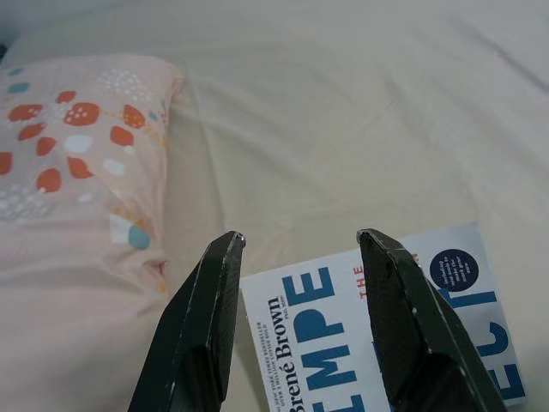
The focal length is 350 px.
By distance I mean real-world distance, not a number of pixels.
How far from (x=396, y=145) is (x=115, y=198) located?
32.3cm

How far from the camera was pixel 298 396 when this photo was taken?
0.286 metres

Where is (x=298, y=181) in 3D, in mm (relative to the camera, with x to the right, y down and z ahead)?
(24, -29, 419)

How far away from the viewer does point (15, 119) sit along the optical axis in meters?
0.359

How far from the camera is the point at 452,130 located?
1.401 ft

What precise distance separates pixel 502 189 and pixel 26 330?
0.455 m

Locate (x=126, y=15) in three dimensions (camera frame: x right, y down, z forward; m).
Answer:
(-0.336, -0.423, 0.758)

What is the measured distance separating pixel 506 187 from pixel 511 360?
0.185m

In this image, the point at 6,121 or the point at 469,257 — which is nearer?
the point at 469,257

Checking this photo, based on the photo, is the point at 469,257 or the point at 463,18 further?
the point at 463,18

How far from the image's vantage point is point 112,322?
0.267 m

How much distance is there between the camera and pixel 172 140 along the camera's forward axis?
0.491 metres

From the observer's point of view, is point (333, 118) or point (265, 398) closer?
point (265, 398)

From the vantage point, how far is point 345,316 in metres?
0.293

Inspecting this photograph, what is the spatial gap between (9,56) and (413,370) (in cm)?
92.4

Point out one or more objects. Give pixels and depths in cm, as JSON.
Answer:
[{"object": "book", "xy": [343, 333], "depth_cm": 29.1}]

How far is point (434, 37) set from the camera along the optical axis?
1.794 feet

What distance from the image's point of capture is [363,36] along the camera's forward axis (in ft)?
1.859
